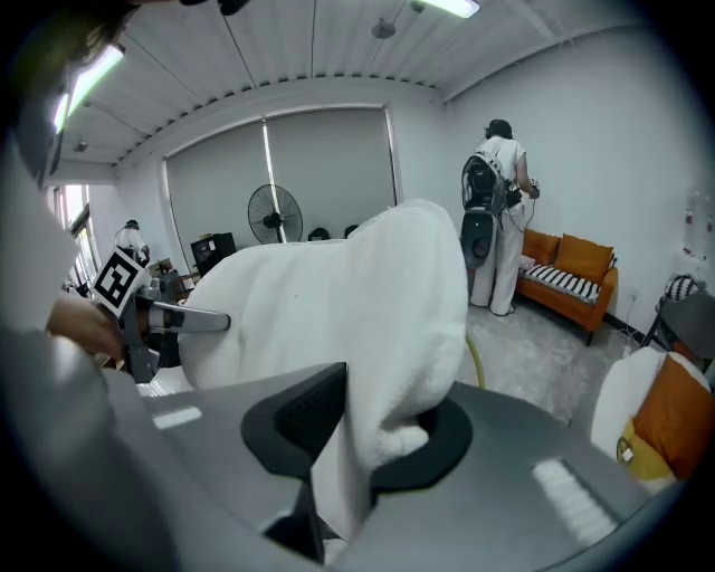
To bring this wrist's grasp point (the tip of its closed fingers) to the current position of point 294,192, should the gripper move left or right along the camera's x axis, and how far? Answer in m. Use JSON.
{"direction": "left", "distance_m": 0.932}

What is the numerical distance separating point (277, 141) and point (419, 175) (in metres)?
2.08

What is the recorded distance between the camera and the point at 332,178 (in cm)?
216.2

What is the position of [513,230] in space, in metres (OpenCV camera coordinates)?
(1.174, -0.407, 1.016)

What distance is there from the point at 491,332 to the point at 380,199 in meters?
2.25

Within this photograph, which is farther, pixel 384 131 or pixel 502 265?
pixel 384 131

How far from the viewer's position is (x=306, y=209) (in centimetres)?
224.4

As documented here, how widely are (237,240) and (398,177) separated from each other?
101.01 inches

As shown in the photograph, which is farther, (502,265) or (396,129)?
(396,129)

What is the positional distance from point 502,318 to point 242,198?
340.3 centimetres

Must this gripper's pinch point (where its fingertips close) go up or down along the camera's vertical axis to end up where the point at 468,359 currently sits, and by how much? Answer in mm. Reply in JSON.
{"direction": "down", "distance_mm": 462}

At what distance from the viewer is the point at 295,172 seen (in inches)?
79.44

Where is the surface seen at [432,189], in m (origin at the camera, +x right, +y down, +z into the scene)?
(1.086, -1.429, 2.269)

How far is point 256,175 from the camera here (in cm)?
191.4

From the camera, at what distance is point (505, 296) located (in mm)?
1215

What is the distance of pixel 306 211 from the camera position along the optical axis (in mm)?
2256

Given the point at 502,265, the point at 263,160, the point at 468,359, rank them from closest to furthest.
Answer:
the point at 468,359
the point at 502,265
the point at 263,160

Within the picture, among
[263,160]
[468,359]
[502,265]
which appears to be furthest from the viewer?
[263,160]

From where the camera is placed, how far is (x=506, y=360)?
0.88 meters

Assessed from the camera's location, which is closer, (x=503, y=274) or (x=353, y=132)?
(x=503, y=274)

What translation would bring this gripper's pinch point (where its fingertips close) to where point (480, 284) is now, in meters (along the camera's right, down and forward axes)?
(1.106, -0.044, 1.263)

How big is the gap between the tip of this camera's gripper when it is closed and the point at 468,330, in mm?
1460

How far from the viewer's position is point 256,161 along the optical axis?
72.23 inches

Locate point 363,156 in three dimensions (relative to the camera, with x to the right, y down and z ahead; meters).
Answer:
(0.033, -1.843, 2.131)

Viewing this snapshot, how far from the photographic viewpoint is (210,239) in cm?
155.0

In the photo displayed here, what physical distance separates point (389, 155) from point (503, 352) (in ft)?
9.18

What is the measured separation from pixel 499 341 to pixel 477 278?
59.6 centimetres
